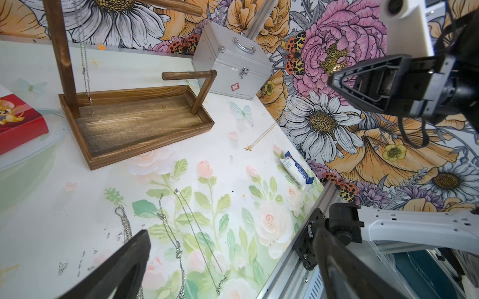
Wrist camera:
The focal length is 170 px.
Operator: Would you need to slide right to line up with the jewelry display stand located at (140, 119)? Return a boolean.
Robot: false
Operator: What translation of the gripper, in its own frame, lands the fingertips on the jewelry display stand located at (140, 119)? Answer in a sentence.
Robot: The fingertips will meet the jewelry display stand located at (140, 119) after a gripper-frame move of 9.2 inches to the left, 2.0 inches down and 13.4 inches forward.
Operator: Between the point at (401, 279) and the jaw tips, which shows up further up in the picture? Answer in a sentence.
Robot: In the picture, the jaw tips appear further up.
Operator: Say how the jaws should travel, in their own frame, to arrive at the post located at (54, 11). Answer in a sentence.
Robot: That's 9.2 inches to the left, 5.3 inches up and 8.0 inches forward.
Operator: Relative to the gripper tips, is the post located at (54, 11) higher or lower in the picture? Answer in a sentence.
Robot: The post located at (54, 11) is higher in the picture.
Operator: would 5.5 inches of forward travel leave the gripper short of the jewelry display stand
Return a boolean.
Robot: true
